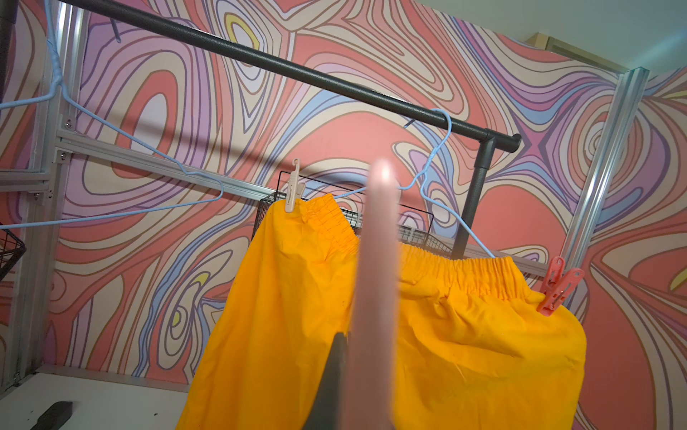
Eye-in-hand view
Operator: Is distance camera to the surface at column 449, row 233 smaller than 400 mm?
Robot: No
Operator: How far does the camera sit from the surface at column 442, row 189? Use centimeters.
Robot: 62.0 cm
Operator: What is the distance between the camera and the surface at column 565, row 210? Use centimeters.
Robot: 64.3 cm
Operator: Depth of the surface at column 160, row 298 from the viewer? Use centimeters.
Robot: 55.2 cm
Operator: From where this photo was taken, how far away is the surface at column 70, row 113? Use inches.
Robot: 18.6 in
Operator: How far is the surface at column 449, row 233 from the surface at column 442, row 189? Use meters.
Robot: 0.110 m
